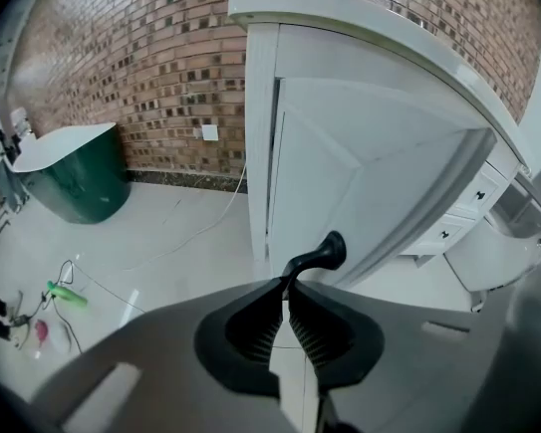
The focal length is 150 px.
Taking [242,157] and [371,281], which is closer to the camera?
[371,281]

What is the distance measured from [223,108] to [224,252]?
27.65 inches

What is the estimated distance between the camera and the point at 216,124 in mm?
700

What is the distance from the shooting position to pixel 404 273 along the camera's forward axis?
0.616 metres

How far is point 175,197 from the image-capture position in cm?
95.5

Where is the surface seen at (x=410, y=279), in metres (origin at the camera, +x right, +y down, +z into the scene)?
(0.760, 0.362, 0.592)

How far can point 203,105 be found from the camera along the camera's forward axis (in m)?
0.624

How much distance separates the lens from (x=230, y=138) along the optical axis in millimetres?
751

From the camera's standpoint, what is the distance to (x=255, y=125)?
0.872ft

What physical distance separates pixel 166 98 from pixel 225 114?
1.180ft

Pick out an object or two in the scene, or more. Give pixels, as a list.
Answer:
- black curved handle (322, 256)
- green tub (71, 181)

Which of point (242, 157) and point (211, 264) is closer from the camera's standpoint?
point (211, 264)

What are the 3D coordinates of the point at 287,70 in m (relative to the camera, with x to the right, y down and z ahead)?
(0.021, -0.239, 0.183)

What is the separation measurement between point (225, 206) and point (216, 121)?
0.473 meters

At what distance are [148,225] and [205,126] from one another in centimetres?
66.9

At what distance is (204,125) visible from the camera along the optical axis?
70.7 centimetres

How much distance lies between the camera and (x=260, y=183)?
1.210 ft

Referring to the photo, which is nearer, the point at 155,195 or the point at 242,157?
the point at 242,157
